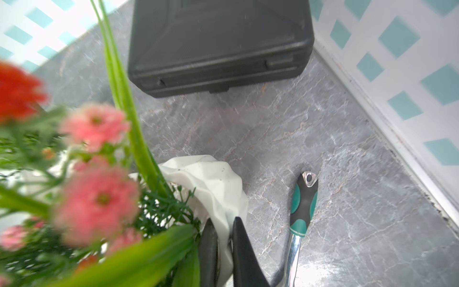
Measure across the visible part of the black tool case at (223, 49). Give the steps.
Actual size: about 22.4 cm
Opposite edges: (129, 49), (312, 49)
Size in the image = 312 - 129 = 183 px
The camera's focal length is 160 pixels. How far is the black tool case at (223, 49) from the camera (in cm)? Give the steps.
Depth = focal length * actual size / size in the image = 160 * 22.4 / 183 = 19.6 cm
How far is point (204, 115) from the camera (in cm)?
24.1
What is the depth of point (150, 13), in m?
0.218
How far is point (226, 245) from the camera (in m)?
0.083
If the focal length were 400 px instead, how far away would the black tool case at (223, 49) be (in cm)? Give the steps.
Depth = focal length * actual size / size in the image = 400 * 22.4 / 183 = 49.0 cm
